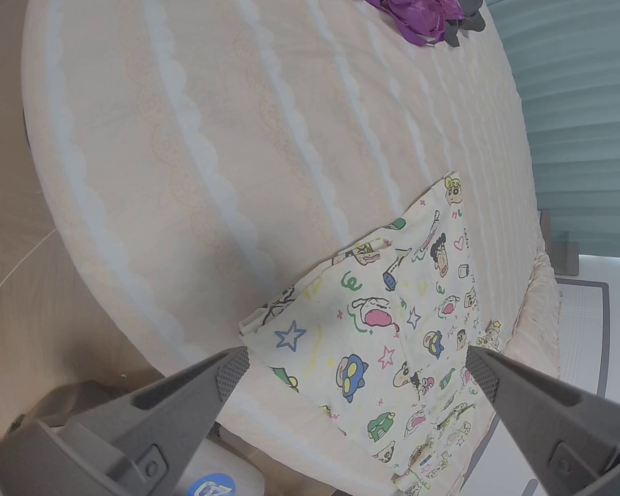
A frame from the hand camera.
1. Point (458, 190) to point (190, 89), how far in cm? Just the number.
33
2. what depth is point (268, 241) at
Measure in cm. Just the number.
17
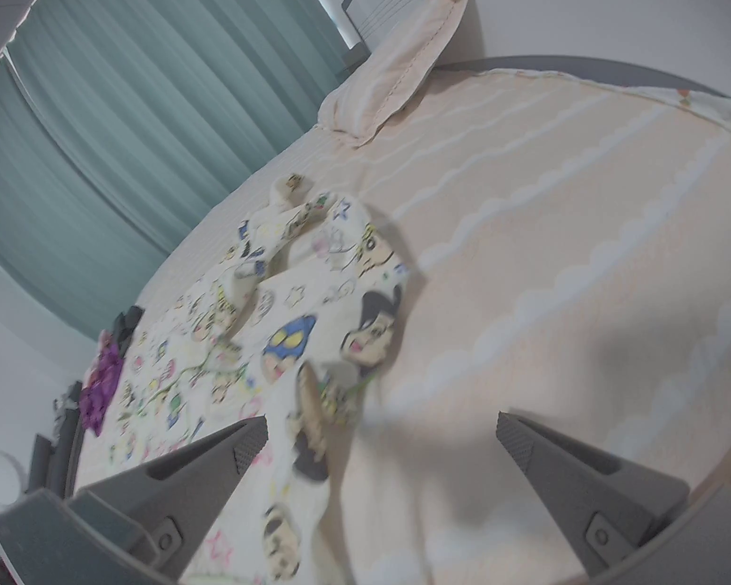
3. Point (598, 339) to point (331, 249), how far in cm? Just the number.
20
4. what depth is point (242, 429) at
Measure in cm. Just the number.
8
